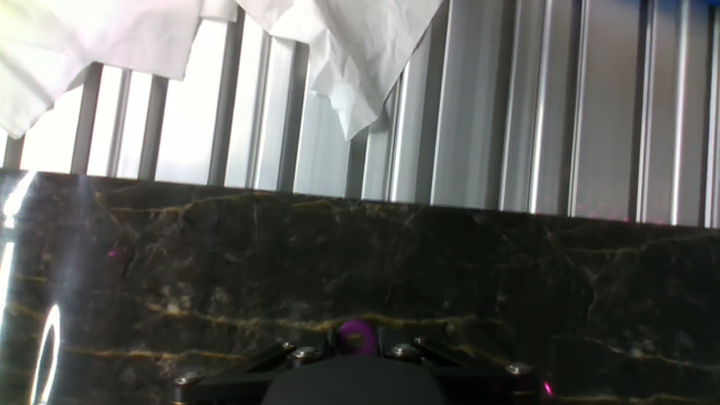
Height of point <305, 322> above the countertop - 0 mm.
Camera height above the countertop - 288 mm.
